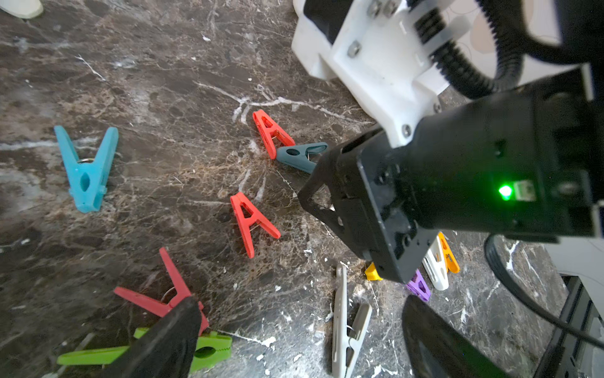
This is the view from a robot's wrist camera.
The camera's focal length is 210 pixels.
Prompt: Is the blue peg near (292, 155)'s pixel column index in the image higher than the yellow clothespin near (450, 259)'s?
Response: No.

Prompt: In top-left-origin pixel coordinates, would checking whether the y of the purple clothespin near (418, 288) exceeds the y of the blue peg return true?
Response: Yes.

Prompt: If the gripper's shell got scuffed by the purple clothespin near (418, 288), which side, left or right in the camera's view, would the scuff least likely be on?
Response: Left.

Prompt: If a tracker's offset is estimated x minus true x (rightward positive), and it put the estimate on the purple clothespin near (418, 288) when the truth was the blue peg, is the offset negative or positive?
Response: Positive.

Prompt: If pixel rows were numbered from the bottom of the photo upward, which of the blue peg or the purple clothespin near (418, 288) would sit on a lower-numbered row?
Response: The purple clothespin.

